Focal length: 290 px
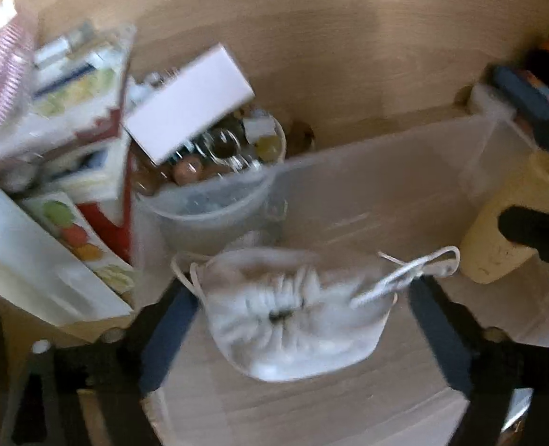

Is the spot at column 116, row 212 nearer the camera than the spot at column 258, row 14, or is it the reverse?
The spot at column 116, row 212.

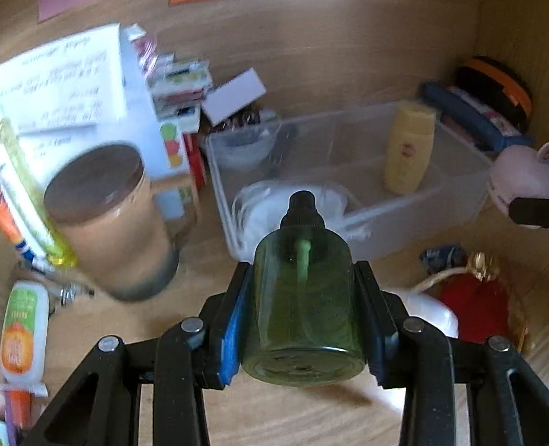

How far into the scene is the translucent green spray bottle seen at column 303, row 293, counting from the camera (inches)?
3.5 inches.

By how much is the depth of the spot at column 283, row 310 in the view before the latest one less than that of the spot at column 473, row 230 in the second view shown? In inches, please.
6.3 inches.

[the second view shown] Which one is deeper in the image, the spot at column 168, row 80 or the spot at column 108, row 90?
The spot at column 168, row 80.

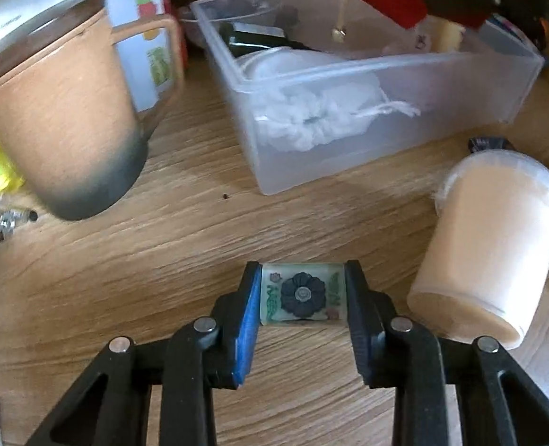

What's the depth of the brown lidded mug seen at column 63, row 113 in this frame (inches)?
3.9 inches.

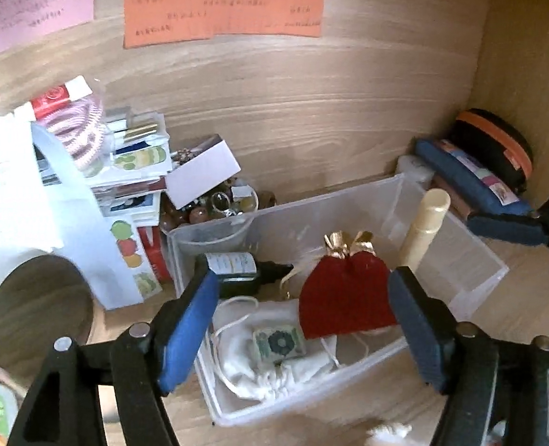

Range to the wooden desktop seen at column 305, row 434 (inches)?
7.1 inches.

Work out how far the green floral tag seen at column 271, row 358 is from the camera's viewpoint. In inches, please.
7.6 inches.

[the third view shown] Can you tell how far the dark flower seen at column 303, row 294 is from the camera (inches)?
4.4 inches.

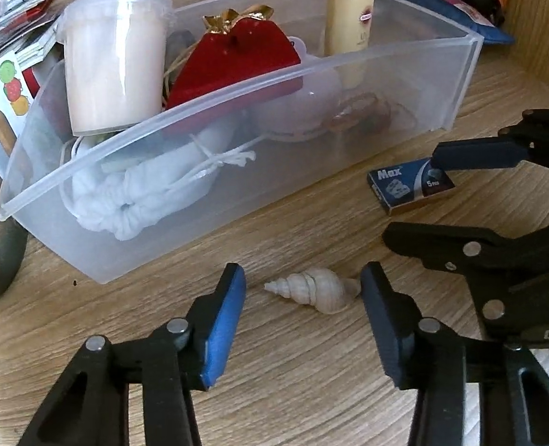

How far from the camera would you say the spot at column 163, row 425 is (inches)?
1.9 inches.

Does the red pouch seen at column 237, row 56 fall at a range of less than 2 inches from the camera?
No.

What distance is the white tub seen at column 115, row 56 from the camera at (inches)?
4.0 inches.

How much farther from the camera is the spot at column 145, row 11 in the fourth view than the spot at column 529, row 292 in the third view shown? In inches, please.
5.2 inches.

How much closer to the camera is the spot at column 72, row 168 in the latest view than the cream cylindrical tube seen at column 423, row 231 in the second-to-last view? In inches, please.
5.9 inches.

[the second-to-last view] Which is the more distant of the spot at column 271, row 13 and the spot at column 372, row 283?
The spot at column 271, row 13.

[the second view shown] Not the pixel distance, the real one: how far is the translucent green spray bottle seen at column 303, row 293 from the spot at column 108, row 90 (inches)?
7.3 inches.

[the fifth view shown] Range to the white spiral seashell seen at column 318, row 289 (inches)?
4.6 inches.

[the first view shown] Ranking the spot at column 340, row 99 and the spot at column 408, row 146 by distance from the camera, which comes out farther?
The spot at column 340, row 99.

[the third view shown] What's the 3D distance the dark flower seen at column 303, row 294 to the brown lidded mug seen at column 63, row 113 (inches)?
5.2 inches.

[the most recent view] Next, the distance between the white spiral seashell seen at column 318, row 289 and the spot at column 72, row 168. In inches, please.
4.1 inches.

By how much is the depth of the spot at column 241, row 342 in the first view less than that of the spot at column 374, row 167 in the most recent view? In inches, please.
2.4 inches.

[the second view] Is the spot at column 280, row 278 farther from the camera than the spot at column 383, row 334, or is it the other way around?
The spot at column 280, row 278.

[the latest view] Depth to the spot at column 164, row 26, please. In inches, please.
4.5 inches.

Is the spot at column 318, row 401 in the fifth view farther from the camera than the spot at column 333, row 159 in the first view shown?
No.

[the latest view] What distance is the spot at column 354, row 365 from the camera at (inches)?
4.2 inches.

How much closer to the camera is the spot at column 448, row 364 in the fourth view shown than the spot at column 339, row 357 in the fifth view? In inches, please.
1.9 inches.

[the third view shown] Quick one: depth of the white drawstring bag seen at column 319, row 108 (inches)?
4.7 inches.

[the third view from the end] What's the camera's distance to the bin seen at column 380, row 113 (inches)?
5.4 inches.

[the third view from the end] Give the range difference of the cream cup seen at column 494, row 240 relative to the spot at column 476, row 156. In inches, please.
-0.8 inches.

